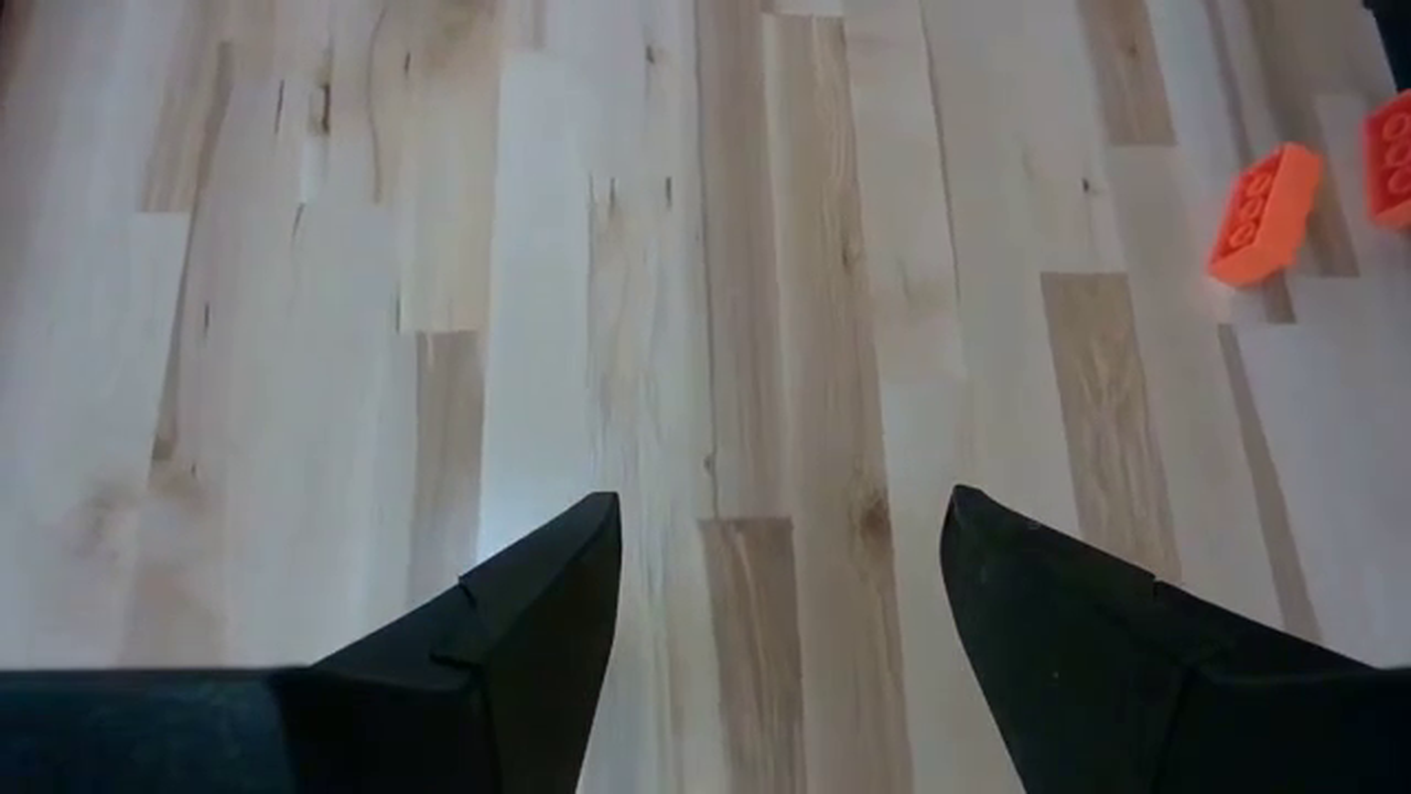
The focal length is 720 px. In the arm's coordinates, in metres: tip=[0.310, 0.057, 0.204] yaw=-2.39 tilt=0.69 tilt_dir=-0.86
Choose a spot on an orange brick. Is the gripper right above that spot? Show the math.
Orange brick: at (1275, 188)
Spot straight below the gripper: (725, 610)
Offset right in the image: about 0.266 m
Offset up in the image: about 0.192 m
Image right, in the arm's axes = (cos(yaw), sin(yaw)) = (cos(-2.39), sin(-2.39)) = (-0.731, -0.683)
Image up, in the arm's axes = (-sin(yaw), cos(yaw)) = (0.683, -0.731)
Move = offset right * image right + offset up * image up = 0.266 * (-0.731, -0.683) + 0.192 * (0.683, -0.731) = (-0.063, -0.322) m
New position = tip + move = (0.310, 0.057) + (-0.063, -0.322) = (0.247, -0.265) m
Length of the move = sqrt((-0.063)^2 + (-0.322)^2) = 0.328 m
Lined up (within 0.02 m)? 0.328 >= 0.02, so no
